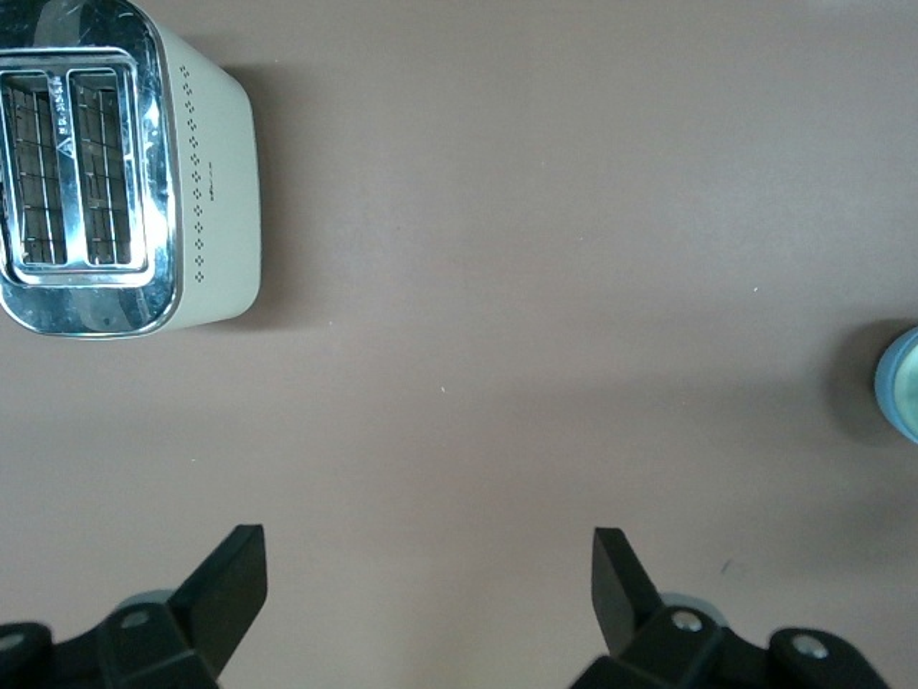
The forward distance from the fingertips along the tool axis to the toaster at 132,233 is 10.5 inches.
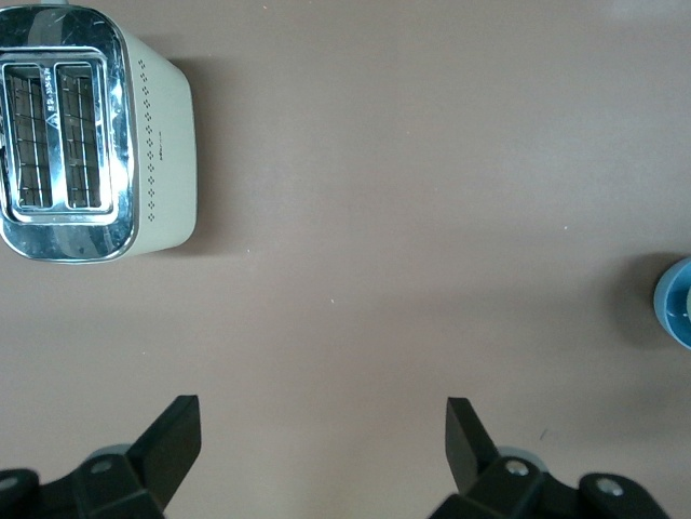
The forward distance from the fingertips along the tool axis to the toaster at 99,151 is 10.6 inches.
